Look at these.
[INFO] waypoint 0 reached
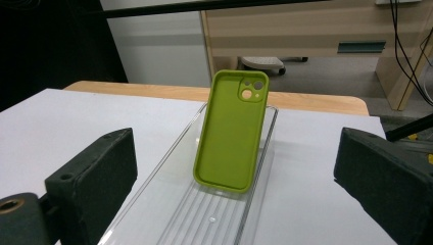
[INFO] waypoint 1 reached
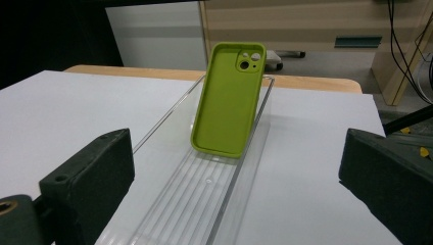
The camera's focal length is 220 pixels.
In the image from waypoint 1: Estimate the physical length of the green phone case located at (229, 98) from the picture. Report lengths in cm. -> 15.3
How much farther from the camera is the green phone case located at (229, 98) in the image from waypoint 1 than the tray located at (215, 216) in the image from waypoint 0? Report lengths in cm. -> 4.7
